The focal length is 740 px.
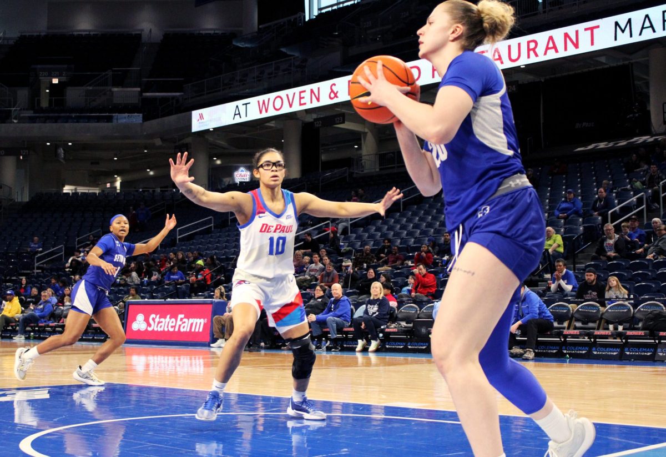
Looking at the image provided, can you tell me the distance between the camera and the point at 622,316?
1154 cm

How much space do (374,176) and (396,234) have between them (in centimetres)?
832

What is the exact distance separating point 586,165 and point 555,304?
10.1 meters

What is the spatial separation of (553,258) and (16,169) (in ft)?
110

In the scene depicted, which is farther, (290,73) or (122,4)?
(122,4)

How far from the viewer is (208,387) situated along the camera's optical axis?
26.6 ft

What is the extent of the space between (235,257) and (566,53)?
11.2m

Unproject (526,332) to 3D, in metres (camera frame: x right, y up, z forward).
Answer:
(3.17, -1.70, 12.09)

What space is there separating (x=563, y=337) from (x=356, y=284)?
18.5ft

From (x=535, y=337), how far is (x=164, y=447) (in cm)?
881

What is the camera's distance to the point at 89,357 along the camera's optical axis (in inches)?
532

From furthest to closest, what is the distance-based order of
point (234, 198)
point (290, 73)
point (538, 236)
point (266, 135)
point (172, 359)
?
point (266, 135), point (290, 73), point (172, 359), point (234, 198), point (538, 236)

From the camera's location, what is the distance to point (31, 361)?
27.2 ft

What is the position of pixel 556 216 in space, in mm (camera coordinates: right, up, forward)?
(5161, 269, 17062)

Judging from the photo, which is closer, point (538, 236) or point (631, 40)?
point (538, 236)

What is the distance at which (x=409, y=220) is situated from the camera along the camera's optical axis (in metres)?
21.3

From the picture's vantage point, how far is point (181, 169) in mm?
5113

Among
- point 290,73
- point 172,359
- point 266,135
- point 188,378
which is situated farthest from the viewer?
point 266,135

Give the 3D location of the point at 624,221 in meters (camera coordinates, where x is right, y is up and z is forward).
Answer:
(6.24, 0.14, 15.86)

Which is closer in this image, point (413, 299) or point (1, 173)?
point (413, 299)

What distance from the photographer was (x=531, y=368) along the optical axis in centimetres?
1023

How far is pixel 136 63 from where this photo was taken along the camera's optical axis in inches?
1577

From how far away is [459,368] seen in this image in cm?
259
